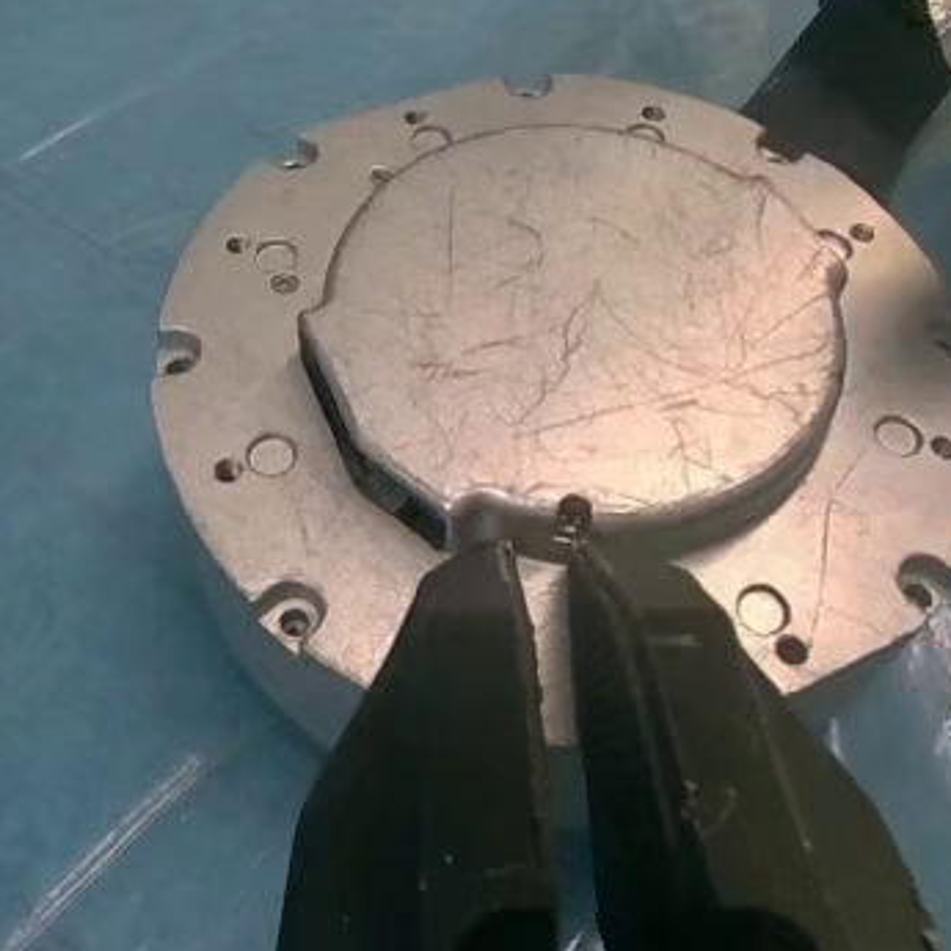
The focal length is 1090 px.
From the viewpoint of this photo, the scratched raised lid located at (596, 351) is 5 inches away.
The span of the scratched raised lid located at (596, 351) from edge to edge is 2 inches.
